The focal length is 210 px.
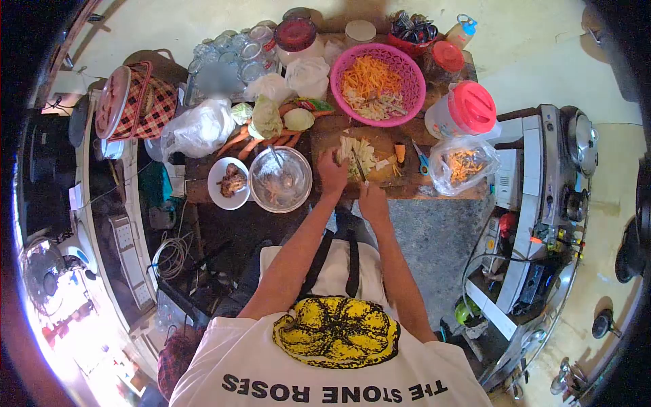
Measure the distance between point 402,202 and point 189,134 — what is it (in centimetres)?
124.2

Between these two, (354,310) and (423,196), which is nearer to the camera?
(354,310)

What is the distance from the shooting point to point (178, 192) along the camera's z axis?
1133 millimetres

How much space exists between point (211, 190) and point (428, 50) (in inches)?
30.82

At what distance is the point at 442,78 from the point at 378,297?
619 millimetres

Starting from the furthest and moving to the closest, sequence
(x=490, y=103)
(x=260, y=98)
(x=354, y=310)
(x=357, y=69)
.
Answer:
(x=357, y=69)
(x=260, y=98)
(x=490, y=103)
(x=354, y=310)

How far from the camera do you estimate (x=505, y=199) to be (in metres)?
1.18

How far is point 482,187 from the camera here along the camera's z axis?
589mm

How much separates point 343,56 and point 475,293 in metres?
1.78

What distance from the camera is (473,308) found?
1.28m

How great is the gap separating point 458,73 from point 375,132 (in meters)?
0.34

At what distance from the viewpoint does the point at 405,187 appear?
0.60m

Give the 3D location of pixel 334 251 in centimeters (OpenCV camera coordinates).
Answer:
(0.0, 10.9, 47.5)

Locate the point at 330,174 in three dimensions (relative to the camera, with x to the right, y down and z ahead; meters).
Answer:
(-0.009, -0.078, 0.532)

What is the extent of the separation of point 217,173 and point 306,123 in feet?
1.03

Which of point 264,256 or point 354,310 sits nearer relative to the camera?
point 354,310

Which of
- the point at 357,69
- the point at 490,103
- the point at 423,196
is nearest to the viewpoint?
the point at 490,103

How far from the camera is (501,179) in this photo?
3.915ft

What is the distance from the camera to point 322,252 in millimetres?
468

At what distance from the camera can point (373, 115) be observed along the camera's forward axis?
0.56m

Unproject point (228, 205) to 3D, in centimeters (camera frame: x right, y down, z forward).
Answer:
(-32.7, 0.2, 59.0)

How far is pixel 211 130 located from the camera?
46.9cm
